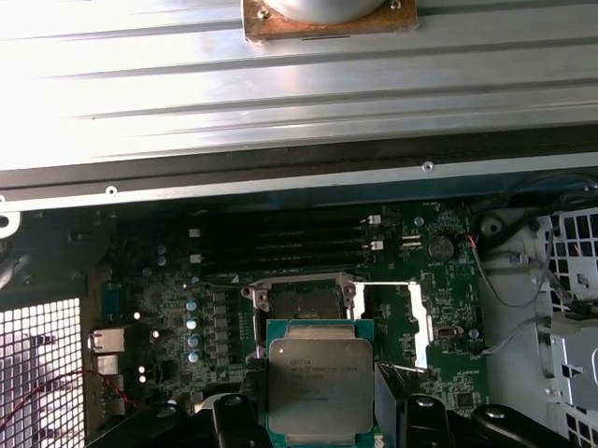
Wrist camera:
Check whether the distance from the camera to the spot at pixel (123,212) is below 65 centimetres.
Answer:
yes
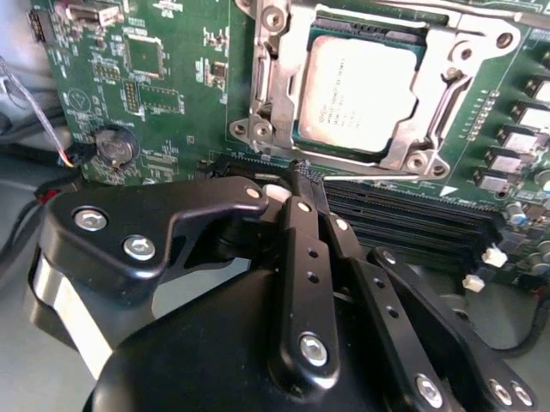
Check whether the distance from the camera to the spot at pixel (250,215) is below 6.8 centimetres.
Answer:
no
